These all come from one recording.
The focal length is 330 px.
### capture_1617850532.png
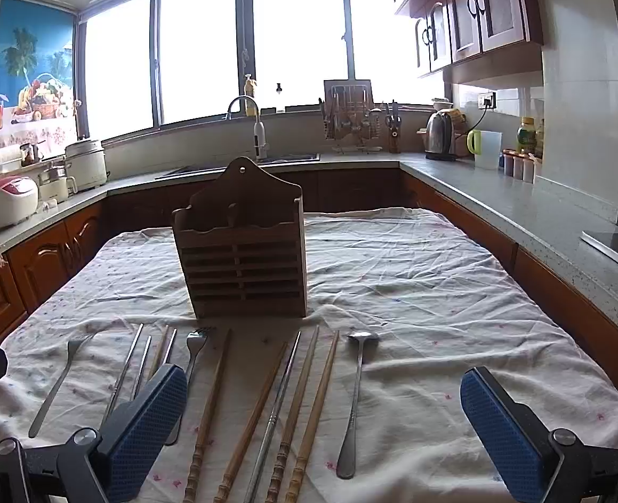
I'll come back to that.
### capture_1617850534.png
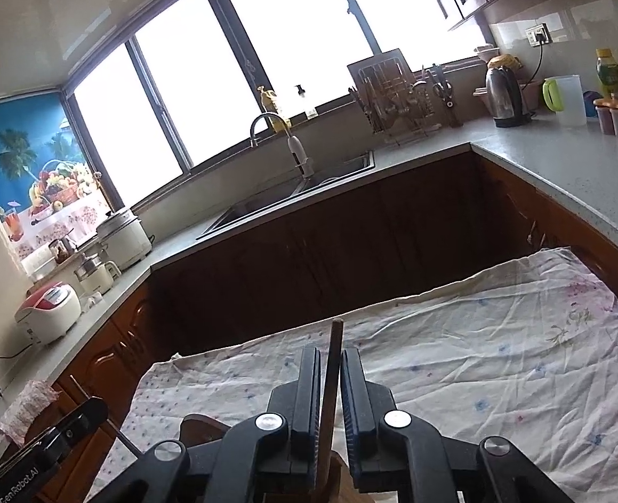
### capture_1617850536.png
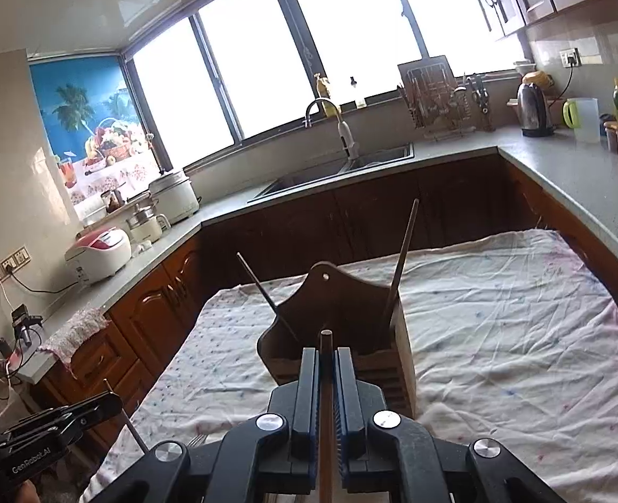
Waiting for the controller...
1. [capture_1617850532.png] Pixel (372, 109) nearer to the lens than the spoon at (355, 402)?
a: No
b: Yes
a
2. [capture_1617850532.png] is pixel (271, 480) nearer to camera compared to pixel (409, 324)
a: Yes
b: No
a
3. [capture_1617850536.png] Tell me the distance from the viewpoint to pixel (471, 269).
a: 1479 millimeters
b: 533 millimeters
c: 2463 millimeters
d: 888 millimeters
b
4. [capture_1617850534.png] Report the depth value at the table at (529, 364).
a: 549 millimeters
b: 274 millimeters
b
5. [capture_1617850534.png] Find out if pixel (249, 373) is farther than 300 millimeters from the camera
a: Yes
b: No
a
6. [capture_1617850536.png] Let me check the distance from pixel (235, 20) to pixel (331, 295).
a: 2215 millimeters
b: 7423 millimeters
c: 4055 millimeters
a
